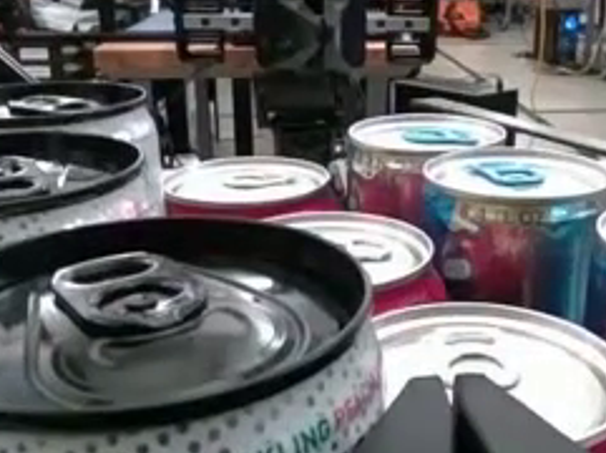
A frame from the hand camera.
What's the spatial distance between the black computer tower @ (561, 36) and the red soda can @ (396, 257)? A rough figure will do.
About 222 in.

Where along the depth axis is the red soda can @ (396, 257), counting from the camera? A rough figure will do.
About 8 in.

